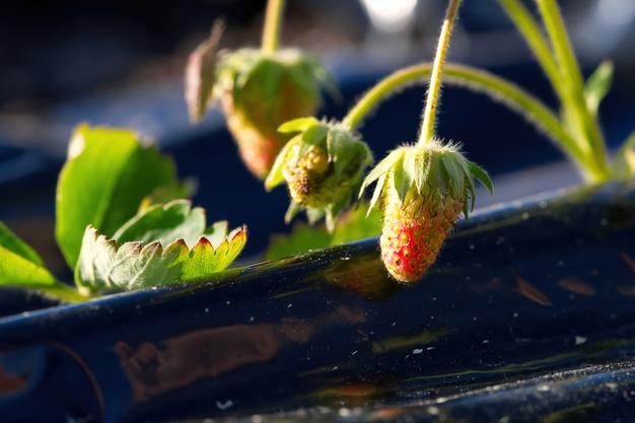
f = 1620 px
Prompt: distance the leaf with brown edge located at column 156, row 251 and the curved green stem located at column 488, row 89
Round it.
Response: 14 cm

Prompt: Determine whether the curved green stem located at column 488, row 89 is positioned farther from the camera than the green sepal located at column 381, row 171. Return a boolean.
Response: true

Prompt: Can you estimate how far pixel column 391, row 189 is from pixel column 231, row 291? Round it.
Response: 5 cm

Prompt: I'd like to know the distance between pixel column 437, row 222 and the green sepal located at column 381, row 171. Round it.
Response: 2 cm

Prompt: What's the range from the camera to pixel column 437, row 222? Round it.
Response: 34 cm

